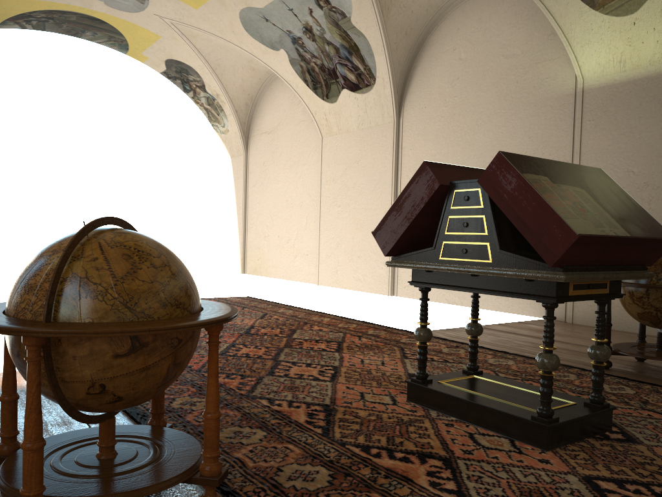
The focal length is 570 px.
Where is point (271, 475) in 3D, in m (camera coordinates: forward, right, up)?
(3.22, -0.34, -1.21)

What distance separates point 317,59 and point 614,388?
453 inches

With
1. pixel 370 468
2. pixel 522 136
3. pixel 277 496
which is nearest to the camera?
pixel 277 496

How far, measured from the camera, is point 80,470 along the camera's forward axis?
2722mm

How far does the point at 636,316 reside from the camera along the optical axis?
20.4ft

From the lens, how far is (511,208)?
3.69 metres

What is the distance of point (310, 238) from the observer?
1687 centimetres

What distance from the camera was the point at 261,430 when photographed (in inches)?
157

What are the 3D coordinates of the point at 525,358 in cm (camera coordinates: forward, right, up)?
(667, 227, -115)

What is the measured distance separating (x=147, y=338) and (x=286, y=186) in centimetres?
1570

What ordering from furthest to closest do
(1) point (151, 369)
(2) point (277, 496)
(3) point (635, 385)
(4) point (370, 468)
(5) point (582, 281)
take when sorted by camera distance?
(3) point (635, 385), (5) point (582, 281), (4) point (370, 468), (2) point (277, 496), (1) point (151, 369)

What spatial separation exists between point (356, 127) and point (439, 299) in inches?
204

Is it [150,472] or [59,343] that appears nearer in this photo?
[59,343]

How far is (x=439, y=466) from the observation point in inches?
134

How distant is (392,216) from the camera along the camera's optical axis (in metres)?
4.62

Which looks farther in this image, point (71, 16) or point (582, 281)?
point (71, 16)

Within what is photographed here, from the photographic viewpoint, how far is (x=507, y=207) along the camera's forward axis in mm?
3716

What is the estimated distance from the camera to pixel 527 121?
10.8 meters

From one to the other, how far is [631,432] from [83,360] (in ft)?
12.3

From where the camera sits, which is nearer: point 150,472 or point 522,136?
point 150,472

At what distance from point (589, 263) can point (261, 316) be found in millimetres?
6649

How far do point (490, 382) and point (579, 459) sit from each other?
1.21 m

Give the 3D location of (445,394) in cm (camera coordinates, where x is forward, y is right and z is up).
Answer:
(441, 88, -103)
